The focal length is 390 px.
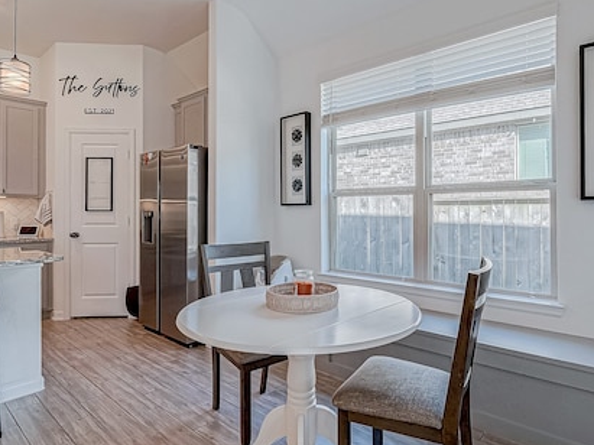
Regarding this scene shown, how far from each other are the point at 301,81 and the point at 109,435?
305 cm

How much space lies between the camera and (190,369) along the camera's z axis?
3120 mm

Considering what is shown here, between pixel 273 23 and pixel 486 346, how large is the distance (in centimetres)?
316

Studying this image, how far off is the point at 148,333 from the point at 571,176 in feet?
12.6

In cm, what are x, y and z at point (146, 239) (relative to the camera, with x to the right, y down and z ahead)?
(-150, 15, 405)

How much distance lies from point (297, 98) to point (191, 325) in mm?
2695

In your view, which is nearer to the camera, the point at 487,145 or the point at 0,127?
the point at 487,145

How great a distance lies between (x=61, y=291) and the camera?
4.53 metres

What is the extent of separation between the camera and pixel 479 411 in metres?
2.17

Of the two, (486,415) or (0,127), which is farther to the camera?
(0,127)

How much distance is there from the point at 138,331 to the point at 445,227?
3154mm

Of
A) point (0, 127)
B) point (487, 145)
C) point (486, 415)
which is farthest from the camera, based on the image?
point (0, 127)

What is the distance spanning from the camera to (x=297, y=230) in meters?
3.75

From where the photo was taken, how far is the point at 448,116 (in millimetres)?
2738

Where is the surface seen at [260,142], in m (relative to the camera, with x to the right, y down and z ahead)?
(-0.34, -0.80, 3.84)

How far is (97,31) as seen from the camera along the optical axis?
164 inches

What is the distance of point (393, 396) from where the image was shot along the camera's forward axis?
60.7 inches

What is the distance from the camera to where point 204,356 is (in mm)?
3400

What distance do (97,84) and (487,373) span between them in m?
4.75

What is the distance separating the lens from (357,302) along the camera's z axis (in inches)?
75.8

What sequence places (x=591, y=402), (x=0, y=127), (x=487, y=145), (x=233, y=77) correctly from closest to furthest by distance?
(x=591, y=402), (x=487, y=145), (x=233, y=77), (x=0, y=127)

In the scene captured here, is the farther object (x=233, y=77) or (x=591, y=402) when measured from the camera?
(x=233, y=77)

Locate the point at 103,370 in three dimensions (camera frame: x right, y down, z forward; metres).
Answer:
(-1.45, 1.11, 3.12)
